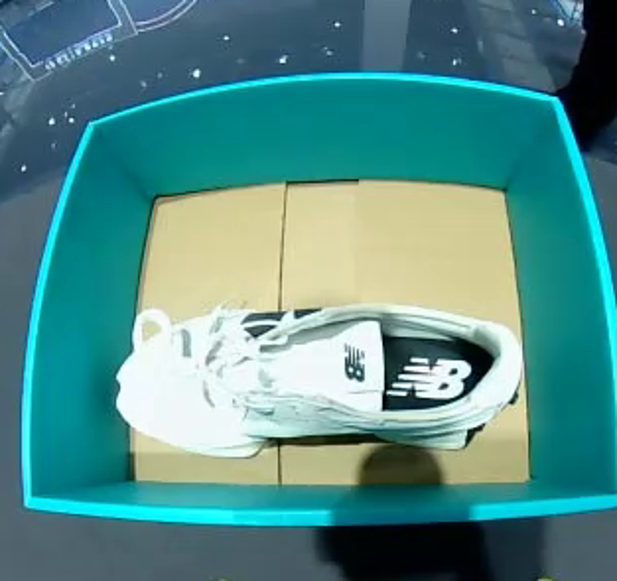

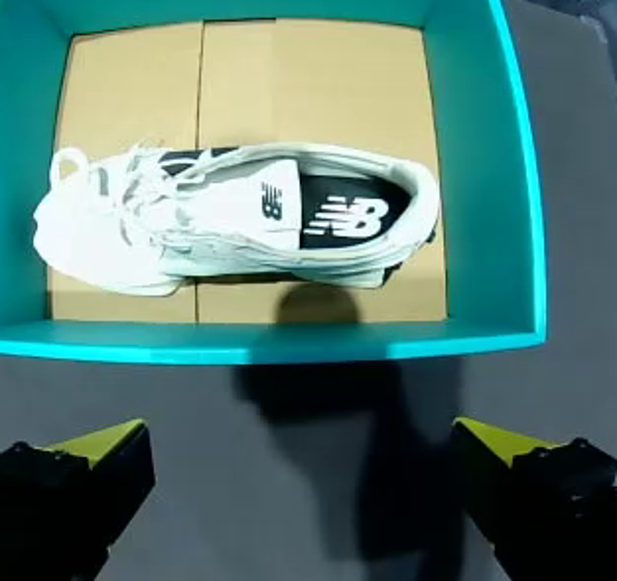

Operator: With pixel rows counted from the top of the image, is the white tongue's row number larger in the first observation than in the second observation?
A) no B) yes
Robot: B
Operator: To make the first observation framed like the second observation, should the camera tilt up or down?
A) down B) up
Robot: A
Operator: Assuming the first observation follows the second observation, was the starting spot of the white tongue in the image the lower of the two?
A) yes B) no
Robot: B
